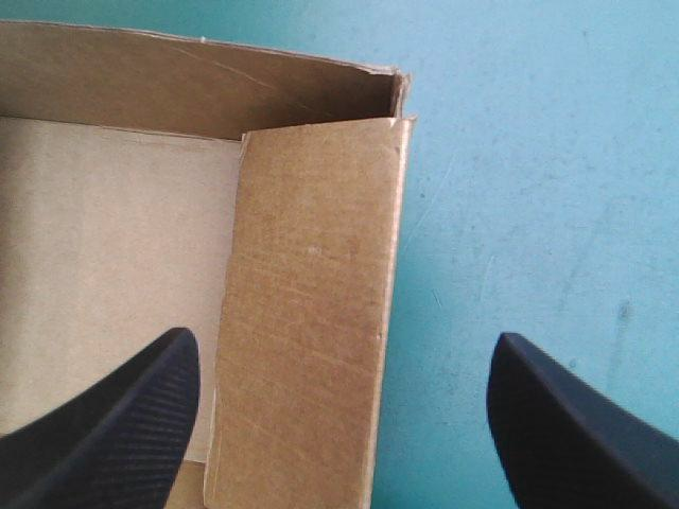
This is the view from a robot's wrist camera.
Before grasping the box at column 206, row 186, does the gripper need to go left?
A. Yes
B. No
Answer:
A. Yes
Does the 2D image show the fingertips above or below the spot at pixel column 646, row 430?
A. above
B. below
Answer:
A. above
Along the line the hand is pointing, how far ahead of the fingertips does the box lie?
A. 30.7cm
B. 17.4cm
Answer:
B. 17.4cm
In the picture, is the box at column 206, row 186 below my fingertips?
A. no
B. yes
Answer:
A. no
